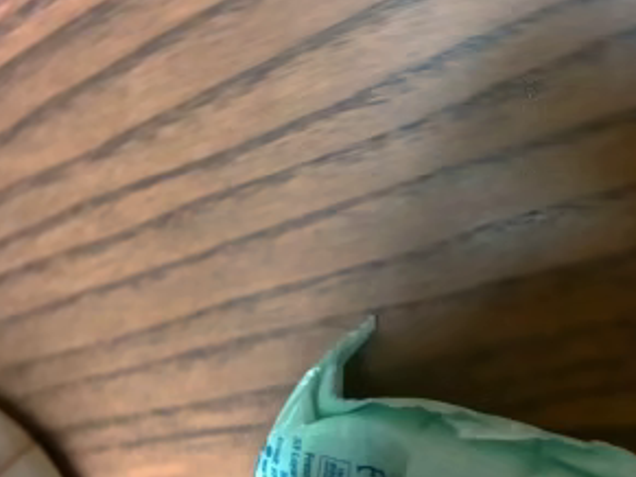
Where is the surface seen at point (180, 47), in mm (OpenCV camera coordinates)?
(-21, -29, 111)

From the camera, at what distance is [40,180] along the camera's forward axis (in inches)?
5.00

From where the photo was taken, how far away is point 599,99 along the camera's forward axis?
3.51 inches

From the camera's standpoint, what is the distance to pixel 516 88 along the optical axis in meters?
0.09

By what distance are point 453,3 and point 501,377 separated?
0.05 metres

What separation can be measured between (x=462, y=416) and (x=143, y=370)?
6.0 centimetres

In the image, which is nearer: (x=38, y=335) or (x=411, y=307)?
(x=411, y=307)

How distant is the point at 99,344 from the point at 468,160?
0.242 feet

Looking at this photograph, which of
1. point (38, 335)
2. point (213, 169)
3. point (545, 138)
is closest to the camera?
point (545, 138)

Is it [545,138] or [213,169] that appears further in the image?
[213,169]

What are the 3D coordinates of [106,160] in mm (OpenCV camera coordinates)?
(-35, -13, 121)

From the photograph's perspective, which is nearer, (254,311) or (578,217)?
(578,217)

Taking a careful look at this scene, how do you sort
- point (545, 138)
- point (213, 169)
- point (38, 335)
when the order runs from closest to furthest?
point (545, 138), point (213, 169), point (38, 335)

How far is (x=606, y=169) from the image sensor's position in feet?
0.30

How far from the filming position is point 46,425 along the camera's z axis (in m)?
0.14

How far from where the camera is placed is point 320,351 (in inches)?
4.39

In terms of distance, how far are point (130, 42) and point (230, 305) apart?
0.04 metres

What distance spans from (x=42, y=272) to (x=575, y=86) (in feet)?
0.31

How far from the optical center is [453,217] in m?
0.10

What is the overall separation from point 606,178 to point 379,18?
0.123 ft

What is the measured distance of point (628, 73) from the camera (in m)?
0.09

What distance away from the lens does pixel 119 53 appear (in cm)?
11.6

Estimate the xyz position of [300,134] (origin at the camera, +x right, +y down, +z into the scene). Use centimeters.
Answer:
(-0.2, -1.5, 10.6)
